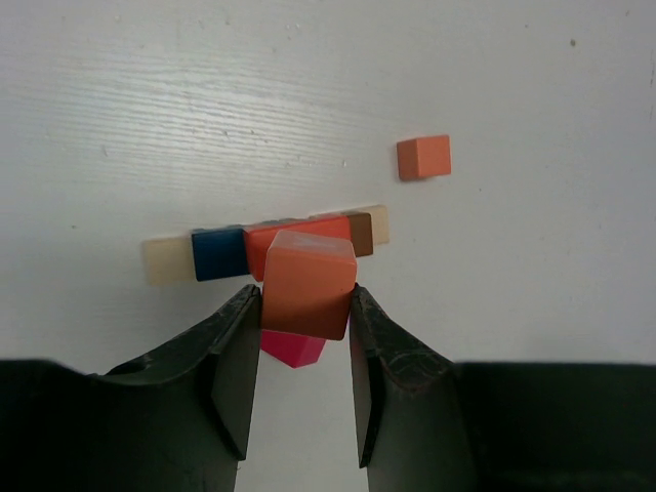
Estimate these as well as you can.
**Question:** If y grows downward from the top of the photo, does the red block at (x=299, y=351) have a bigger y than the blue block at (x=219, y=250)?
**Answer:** Yes.

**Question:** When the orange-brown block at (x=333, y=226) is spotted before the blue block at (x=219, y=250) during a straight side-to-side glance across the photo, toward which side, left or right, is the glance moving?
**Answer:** Left.

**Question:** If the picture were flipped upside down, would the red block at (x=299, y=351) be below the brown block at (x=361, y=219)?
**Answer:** No.

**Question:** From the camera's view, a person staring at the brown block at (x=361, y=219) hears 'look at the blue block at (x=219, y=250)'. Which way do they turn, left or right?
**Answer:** Left.

